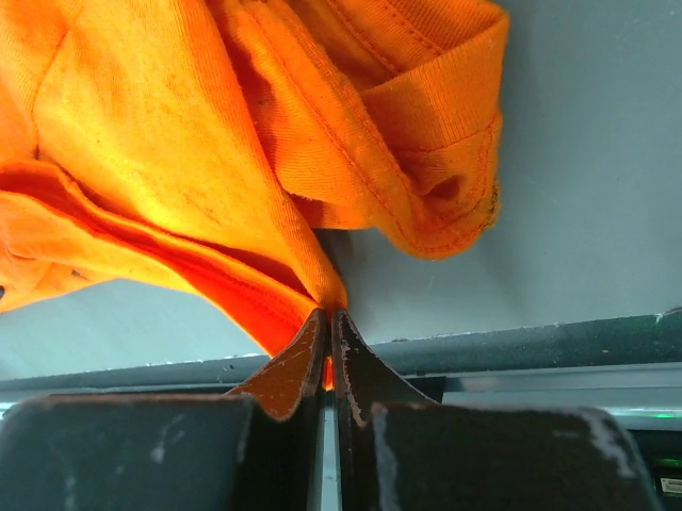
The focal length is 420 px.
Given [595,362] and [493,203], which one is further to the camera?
[595,362]

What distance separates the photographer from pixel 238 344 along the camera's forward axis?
0.705 feet

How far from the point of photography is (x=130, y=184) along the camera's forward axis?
0.447 ft

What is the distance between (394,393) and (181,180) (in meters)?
0.086

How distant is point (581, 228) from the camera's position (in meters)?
0.108

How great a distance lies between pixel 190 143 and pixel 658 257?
0.123 meters

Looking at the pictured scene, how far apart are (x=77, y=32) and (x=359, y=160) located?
3.44 inches

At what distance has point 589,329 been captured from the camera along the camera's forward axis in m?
0.145

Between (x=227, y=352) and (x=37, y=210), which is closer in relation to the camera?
(x=37, y=210)

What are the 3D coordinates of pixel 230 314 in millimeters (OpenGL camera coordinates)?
(-41, -21, -154)

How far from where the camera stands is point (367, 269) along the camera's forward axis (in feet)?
0.484

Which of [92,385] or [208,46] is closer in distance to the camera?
[208,46]

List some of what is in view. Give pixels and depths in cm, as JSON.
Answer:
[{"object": "bright orange cloth t-shirt", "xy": [140, 139], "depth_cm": 11.5}]

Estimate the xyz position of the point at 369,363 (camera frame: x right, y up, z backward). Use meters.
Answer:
(0.006, -0.024, -0.094)

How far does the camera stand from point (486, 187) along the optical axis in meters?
0.094

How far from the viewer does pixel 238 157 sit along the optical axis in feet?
0.319

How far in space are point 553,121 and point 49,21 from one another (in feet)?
0.433

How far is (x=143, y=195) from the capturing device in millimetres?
136
